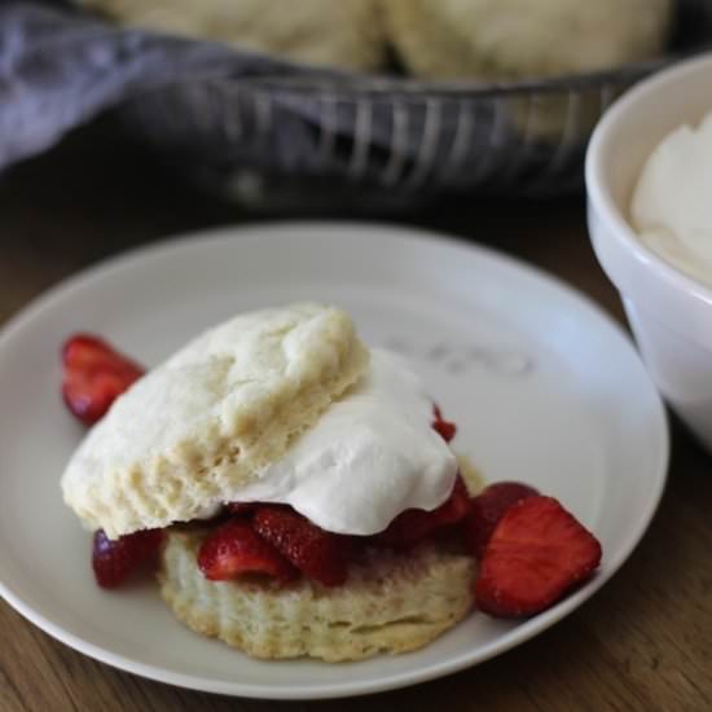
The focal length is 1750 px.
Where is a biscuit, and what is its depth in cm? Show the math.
Pixel: (321, 611)
Edge pixels: (171, 609), (471, 593)
Apparent span = √((471 - 171)² + (609 - 593)²) = 300 px
Physical span ≈ 6.8 cm
Distance from the camera = focal length × physical span / apparent span = 1750 × 6.8 / 300 = 39.7 cm
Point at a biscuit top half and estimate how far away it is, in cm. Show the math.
Pixel: (212, 417)
Edge pixels: (75, 510), (350, 321)
Apparent span = √((350 - 75)² + (510 - 321)²) = 334 px
Physical span ≈ 7.5 cm
Distance from the camera = focal length × physical span / apparent span = 1750 × 7.5 / 334 = 39.3 cm
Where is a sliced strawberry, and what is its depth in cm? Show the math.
Pixel: (534, 558)
Edge pixels: (482, 610), (575, 518)
Apparent span = √((575 - 482)² + (610 - 518)²) = 131 px
Physical span ≈ 2.9 cm
Distance from the camera = focal length × physical span / apparent span = 1750 × 2.9 / 131 = 38.7 cm
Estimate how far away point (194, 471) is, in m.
0.383
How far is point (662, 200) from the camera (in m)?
0.426
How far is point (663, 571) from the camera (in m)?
0.418
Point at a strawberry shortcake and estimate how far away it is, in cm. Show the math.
Pixel: (303, 491)
Edge pixels: (66, 401), (575, 584)
Apparent span = √((575 - 66)² + (584 - 401)²) = 541 px
Physical span ≈ 12.2 cm
Distance from the camera = focal length × physical span / apparent span = 1750 × 12.2 / 541 = 39.5 cm
